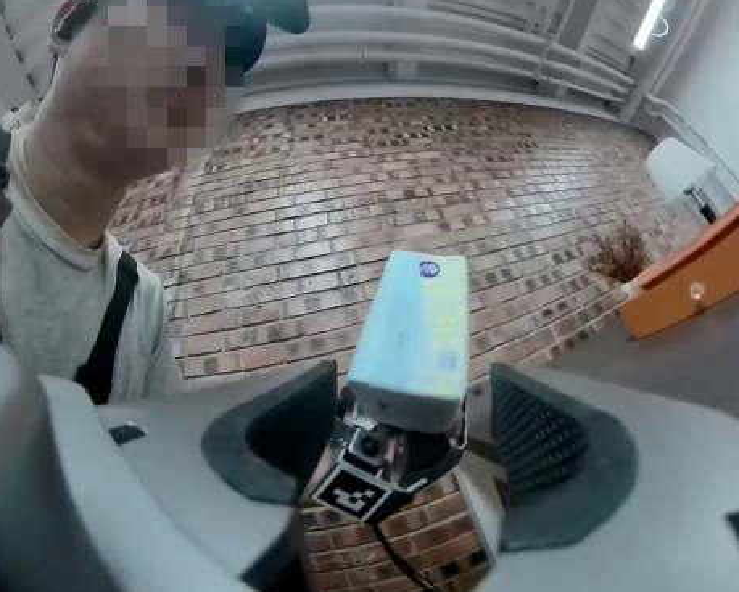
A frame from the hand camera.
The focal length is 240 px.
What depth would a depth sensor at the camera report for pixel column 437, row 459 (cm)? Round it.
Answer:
18 centimetres
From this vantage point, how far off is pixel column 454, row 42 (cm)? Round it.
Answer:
90 centimetres
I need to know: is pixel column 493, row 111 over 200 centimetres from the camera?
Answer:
no
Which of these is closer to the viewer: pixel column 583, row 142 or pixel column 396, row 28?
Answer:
pixel column 396, row 28
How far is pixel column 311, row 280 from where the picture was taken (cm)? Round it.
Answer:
67 centimetres
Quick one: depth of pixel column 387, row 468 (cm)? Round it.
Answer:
18 centimetres
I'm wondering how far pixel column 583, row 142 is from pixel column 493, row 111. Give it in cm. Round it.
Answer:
70 centimetres
